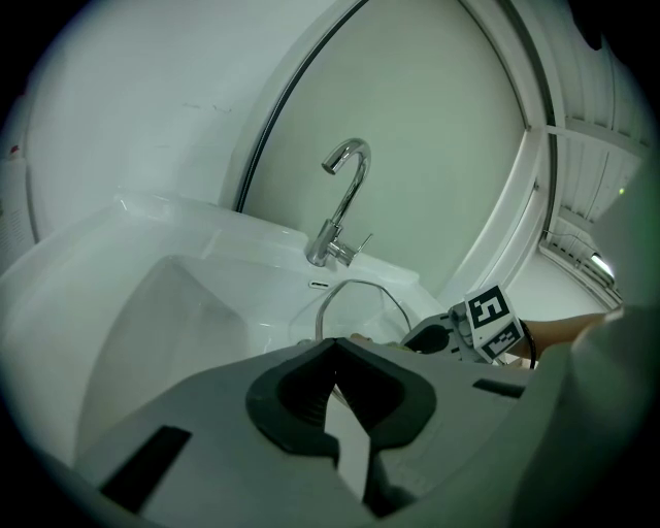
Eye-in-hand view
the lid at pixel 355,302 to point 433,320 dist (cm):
21
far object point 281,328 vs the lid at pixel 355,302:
lid at pixel 355,302
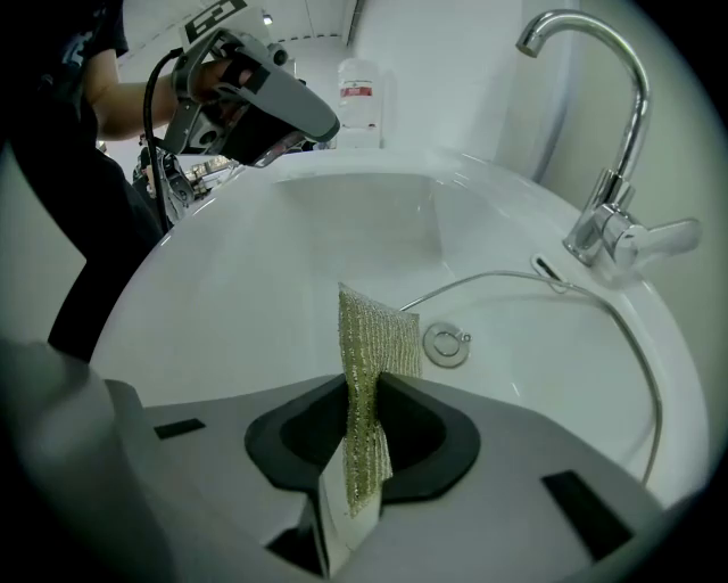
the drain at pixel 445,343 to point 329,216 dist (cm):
29
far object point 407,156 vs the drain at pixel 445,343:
point 407,156
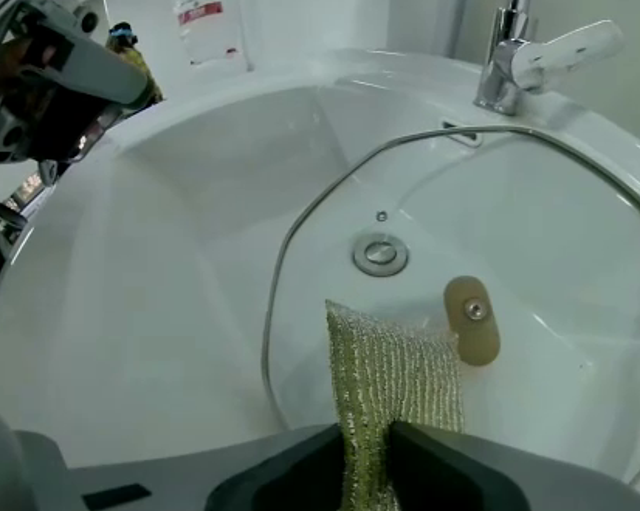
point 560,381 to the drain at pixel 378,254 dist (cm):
22
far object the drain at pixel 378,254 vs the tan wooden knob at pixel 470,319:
drain
